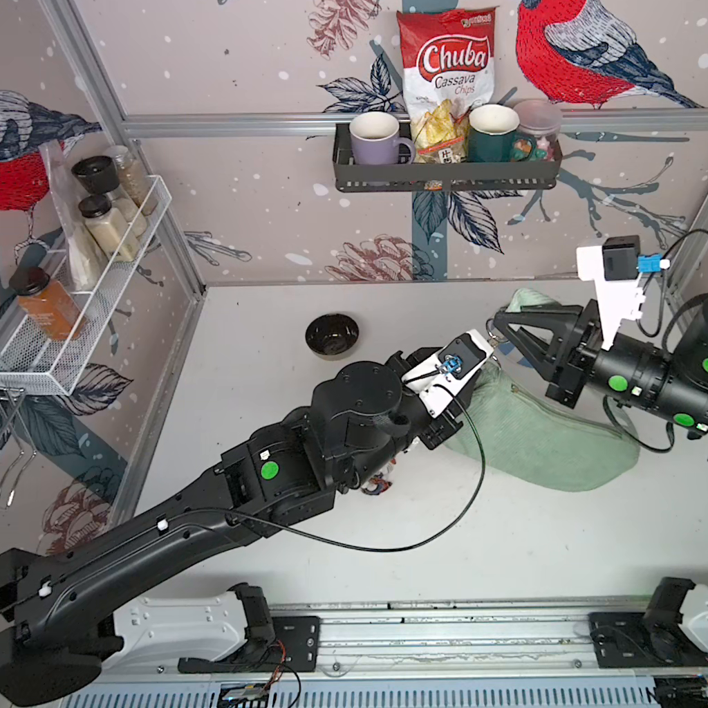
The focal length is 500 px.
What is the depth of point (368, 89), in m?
0.938
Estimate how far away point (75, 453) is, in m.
0.851
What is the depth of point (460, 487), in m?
0.906
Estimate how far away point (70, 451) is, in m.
0.838
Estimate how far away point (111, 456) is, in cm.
94.6
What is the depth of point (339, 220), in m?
1.156
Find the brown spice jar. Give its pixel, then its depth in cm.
(135, 177), 86.1 cm
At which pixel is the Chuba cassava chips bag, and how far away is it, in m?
(443, 80), 0.808 m
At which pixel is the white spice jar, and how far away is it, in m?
(97, 212), 0.757 m
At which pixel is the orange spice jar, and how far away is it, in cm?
(43, 299), 66.3 cm
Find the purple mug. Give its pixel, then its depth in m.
(375, 139), 0.816 m
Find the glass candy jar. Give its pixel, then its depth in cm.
(541, 117), 85.9 cm
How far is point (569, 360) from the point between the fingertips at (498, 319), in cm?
8.1
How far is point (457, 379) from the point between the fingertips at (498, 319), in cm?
8.2
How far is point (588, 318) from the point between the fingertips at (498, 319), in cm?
8.6
